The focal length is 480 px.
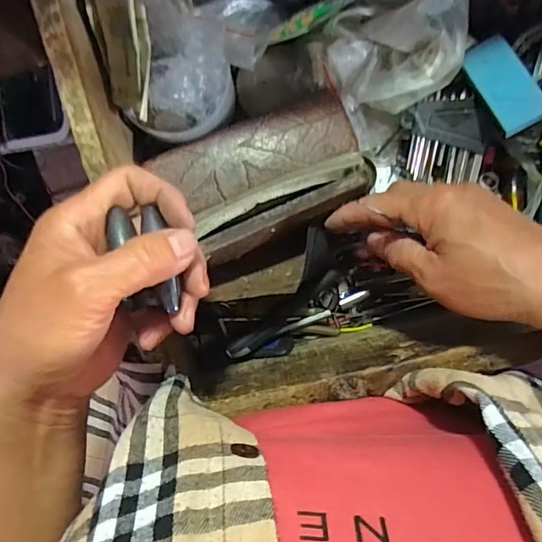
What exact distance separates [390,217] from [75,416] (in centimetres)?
21.1

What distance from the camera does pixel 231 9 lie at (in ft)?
1.074

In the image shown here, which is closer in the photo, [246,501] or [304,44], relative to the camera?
[246,501]

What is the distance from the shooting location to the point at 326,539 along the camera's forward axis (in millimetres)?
172

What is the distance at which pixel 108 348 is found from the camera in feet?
0.826

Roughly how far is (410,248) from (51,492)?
24.2 cm

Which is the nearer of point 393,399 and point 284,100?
point 393,399

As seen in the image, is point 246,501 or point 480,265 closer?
point 246,501

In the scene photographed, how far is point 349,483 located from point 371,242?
164mm

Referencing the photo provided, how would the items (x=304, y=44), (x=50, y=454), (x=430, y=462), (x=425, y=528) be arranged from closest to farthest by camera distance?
(x=425, y=528) → (x=430, y=462) → (x=50, y=454) → (x=304, y=44)

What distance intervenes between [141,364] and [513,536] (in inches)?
8.80

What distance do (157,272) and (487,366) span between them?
0.674ft

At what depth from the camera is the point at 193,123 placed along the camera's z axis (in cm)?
34.3

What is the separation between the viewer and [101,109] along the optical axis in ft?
1.005

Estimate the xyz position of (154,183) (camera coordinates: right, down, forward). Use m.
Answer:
(-0.059, -0.042, 0.248)

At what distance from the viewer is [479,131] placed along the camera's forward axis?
0.360 m

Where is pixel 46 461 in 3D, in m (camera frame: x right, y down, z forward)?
(-0.116, 0.099, 0.239)

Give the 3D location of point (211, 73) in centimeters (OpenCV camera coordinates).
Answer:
(-3.8, -12.4, 32.5)

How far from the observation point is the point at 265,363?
0.362 metres

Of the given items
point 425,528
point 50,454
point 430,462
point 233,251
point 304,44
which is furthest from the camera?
point 304,44

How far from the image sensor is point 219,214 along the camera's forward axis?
31.1 cm

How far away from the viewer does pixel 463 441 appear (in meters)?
0.217

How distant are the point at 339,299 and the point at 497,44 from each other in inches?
8.09
